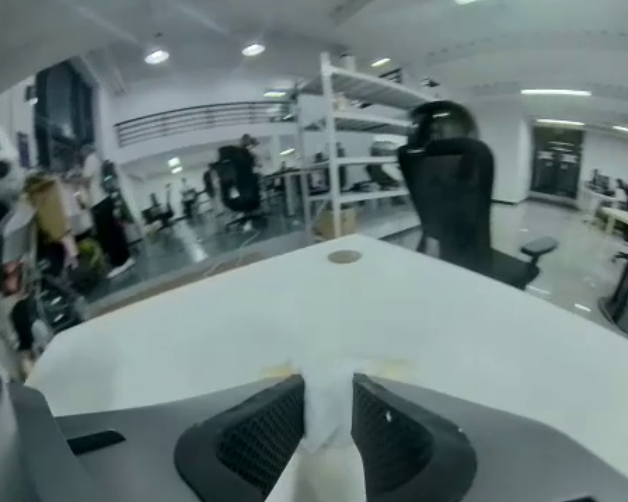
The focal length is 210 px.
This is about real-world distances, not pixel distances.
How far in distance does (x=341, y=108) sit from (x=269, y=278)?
6.855ft

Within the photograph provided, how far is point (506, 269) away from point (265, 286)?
3.041 feet

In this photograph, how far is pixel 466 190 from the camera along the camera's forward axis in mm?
559

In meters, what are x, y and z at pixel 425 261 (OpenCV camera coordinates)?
(0.157, 0.013, 0.277)

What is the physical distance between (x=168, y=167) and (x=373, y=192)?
5246 mm

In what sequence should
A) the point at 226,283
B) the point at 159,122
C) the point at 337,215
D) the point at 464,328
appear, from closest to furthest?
the point at 464,328, the point at 226,283, the point at 337,215, the point at 159,122

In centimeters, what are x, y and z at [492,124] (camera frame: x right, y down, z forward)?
(453.6, -345.9, 408.9)

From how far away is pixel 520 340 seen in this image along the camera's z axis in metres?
0.120

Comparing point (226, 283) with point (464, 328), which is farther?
point (226, 283)

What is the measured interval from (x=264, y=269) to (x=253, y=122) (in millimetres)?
7071

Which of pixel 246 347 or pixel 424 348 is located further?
pixel 246 347

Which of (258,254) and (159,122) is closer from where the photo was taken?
(258,254)

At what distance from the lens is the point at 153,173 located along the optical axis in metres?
4.600

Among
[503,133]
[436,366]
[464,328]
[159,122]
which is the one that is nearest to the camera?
[436,366]

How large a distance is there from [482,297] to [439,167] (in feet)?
1.943

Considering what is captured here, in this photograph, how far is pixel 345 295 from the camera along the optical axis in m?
0.230

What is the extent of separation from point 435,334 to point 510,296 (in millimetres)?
114

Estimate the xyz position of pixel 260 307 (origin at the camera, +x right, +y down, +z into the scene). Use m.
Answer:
(-0.062, 0.063, 0.231)

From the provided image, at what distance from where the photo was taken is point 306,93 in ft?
6.950

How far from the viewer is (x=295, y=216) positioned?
3414 millimetres

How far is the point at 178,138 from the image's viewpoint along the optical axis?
16.131 ft

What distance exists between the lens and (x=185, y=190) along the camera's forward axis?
501.5 centimetres

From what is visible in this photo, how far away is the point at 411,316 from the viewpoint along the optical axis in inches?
7.06
